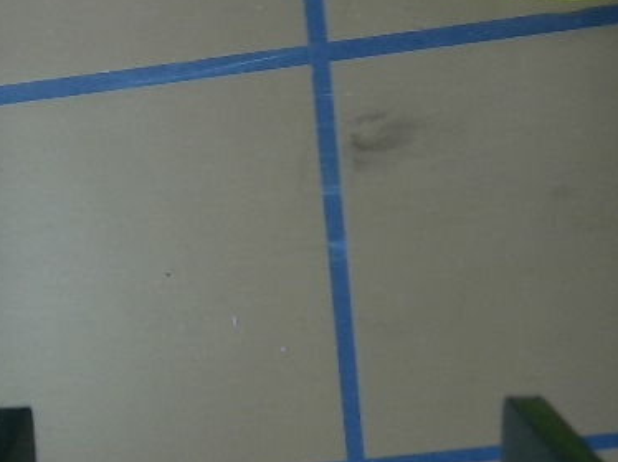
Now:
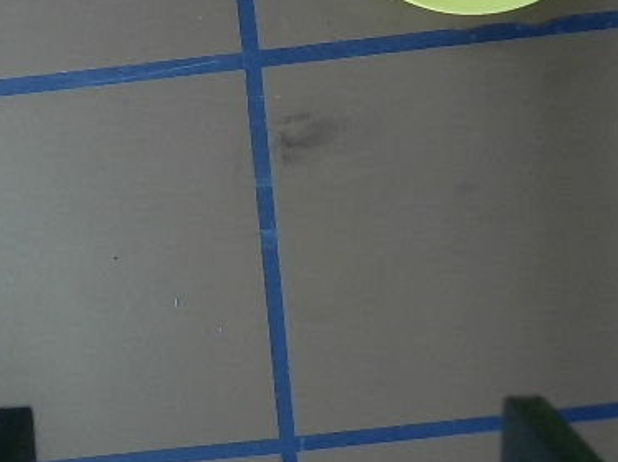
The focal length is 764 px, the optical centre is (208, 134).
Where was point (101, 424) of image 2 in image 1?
[156, 448]
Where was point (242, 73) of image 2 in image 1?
[308, 68]
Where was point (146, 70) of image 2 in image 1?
[199, 67]
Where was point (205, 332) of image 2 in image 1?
[268, 352]
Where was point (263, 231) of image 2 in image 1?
[332, 244]
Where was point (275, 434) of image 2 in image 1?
[342, 457]
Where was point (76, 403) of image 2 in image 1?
[129, 427]
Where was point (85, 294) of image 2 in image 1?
[135, 313]
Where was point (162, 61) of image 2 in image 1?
[217, 57]
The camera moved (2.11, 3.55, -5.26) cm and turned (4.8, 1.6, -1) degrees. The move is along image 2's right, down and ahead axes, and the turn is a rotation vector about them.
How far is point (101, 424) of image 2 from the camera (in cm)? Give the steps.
Match in image 1: (156, 448)
Lens distortion: small
Without the rotation = (156, 448) rotated by (-4.8, -1.6, 1) degrees = (126, 525)
Shift in y = 525 - 424 = 101 px
Pixels from centre = 525 - 134 = 391 px
Depth = (focal length × move down - pixels from centre × move ahead) / shift = (764 × 3.55 - 391 × (-5.26)) / 101 = (2712.2 - (-2056.66)) / 101 = 4768.86 / 101 = 47.2 cm
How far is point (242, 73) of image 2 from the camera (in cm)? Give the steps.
Match in image 1: (308, 68)
Lens distortion: small
Without the rotation = (308, 68) rotated by (-4.8, -1.6, 1) degrees = (287, 134)
Shift in y = 134 - 73 = 61 px
Pixels from centre = 134 - 134 = 0 px
Depth = (focal length × move down - pixels from centre × move ahead) / shift = (764 × 3.55 - 0 × (-5.26)) / 61 = (2712.2 - 0) / 61 = 2712.2 / 61 = 44.5 cm
